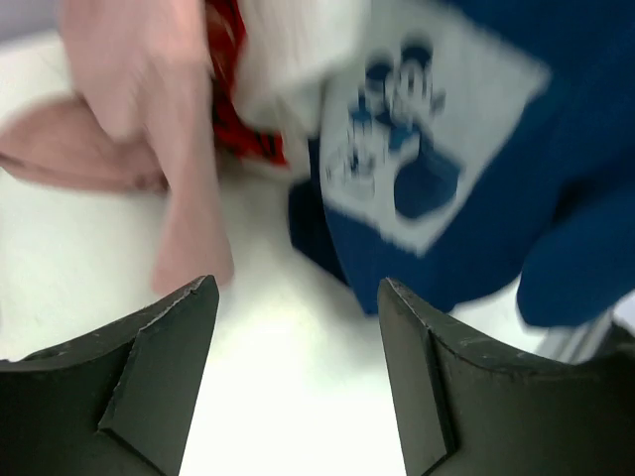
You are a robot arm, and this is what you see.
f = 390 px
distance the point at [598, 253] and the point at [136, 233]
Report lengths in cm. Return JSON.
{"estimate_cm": 41.1}
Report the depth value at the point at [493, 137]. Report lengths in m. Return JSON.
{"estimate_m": 0.291}
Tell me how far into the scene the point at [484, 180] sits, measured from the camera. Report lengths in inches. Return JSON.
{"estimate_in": 12.1}
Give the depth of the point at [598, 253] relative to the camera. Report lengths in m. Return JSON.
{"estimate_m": 0.271}
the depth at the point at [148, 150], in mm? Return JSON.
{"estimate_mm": 435}
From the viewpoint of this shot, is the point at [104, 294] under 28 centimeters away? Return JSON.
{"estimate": false}
